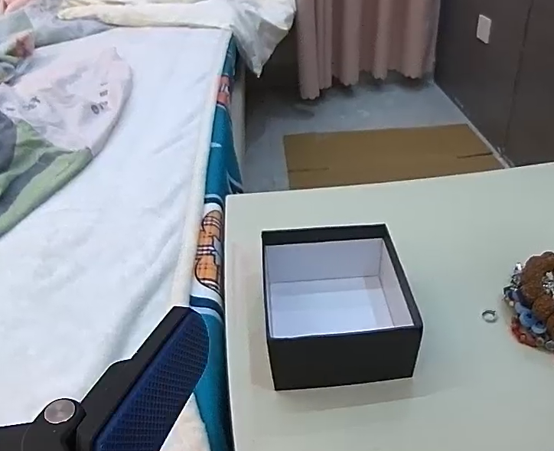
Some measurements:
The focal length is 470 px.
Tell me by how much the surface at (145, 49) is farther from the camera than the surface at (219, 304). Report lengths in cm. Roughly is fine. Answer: 64 cm
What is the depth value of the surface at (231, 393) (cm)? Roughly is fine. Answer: 33 cm
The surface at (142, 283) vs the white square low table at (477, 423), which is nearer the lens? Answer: the white square low table at (477, 423)
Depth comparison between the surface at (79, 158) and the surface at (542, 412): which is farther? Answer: the surface at (79, 158)
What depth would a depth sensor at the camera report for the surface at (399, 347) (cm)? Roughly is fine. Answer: 30 cm
